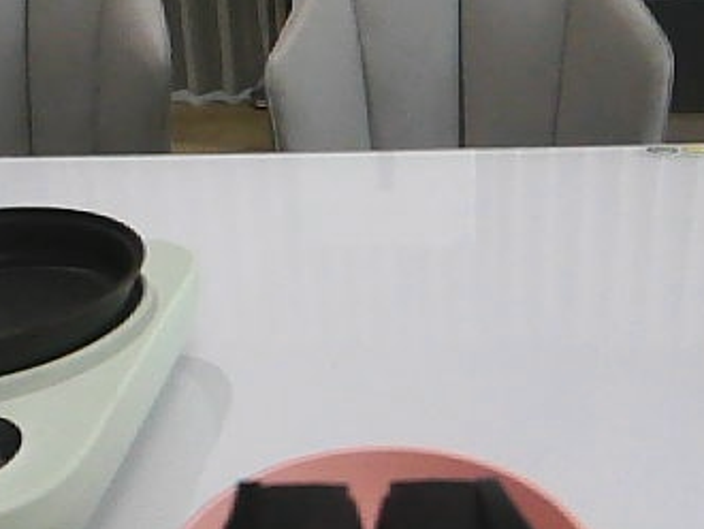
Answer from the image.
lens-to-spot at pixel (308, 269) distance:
68.0 centimetres
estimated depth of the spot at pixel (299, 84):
123.7 centimetres
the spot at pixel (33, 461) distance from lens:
38.1 centimetres
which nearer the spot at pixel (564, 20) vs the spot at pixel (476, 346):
The spot at pixel (476, 346)
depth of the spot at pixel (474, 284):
64.9 centimetres
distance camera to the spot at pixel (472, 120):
131.8 centimetres
